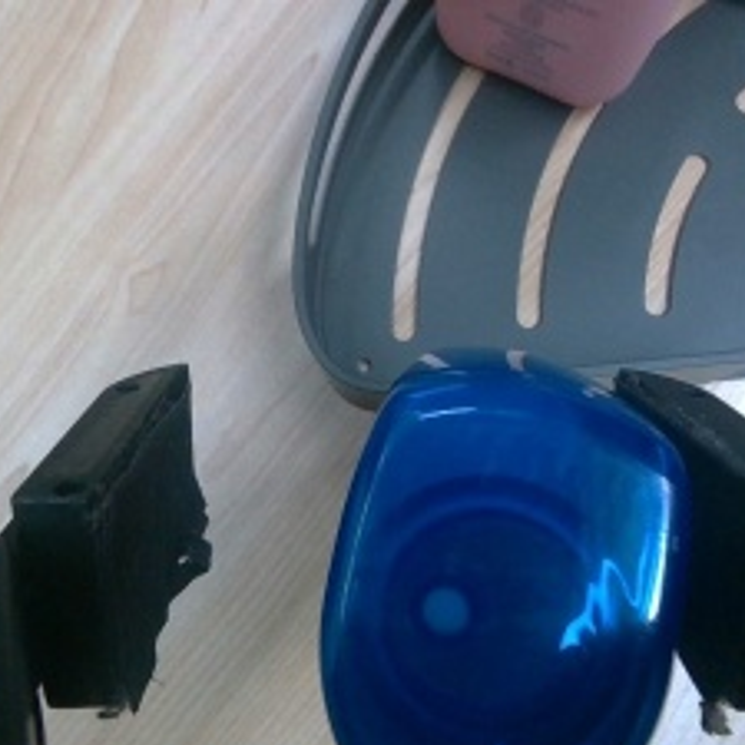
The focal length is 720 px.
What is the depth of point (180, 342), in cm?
24.5
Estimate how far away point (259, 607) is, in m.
0.230
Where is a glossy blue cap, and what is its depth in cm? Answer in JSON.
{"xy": [541, 571], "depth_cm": 7.2}
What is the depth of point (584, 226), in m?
0.235
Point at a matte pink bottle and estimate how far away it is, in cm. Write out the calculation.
Pixel: (564, 44)
Edge pixels: (458, 52), (647, 52)
Span in the image = 647 - 458 = 189 px
True span ≈ 6.0 cm
Depth = focal length * true span / span in the image = 720 * 6.0 / 189 = 22.9 cm
